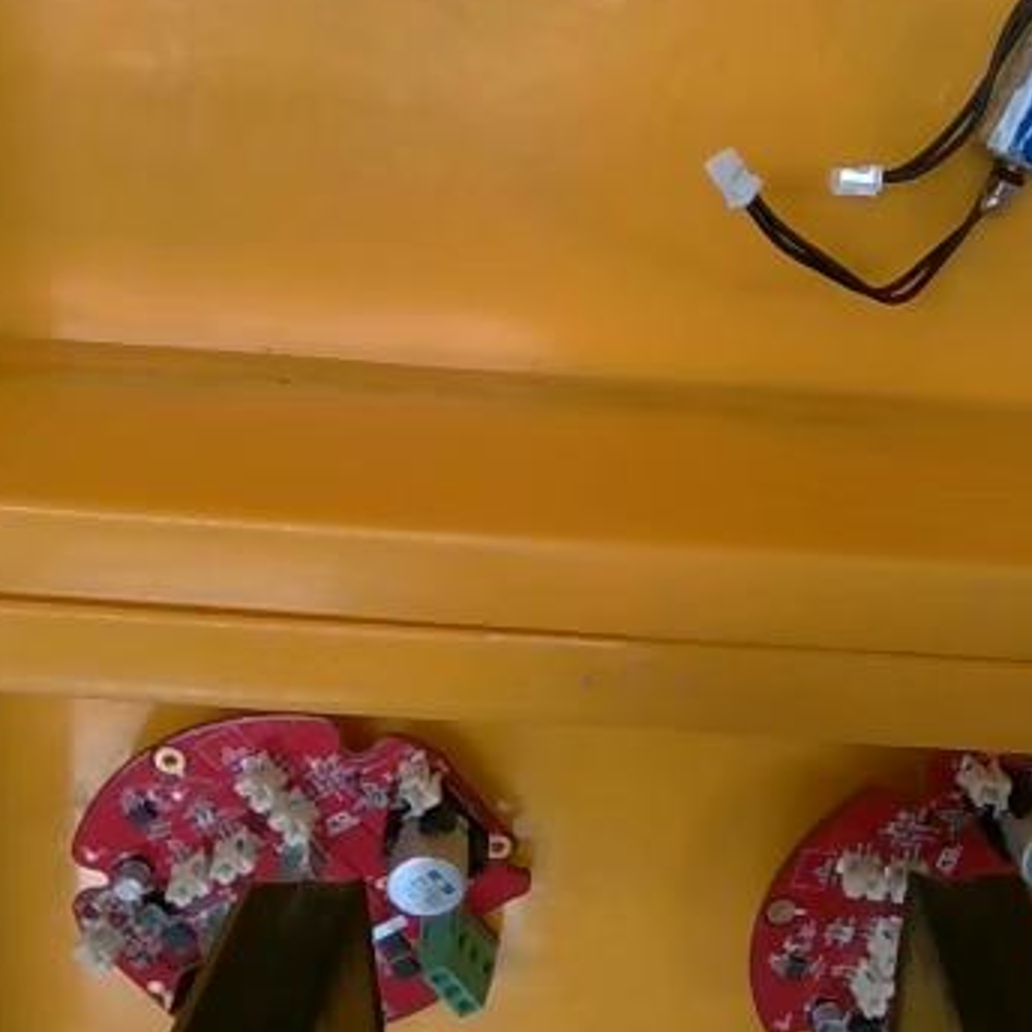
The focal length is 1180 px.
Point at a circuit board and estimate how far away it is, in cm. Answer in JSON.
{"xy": [163, 823], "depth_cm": 24.3}
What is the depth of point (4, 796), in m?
0.254
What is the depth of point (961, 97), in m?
0.215
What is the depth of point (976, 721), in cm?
17.6
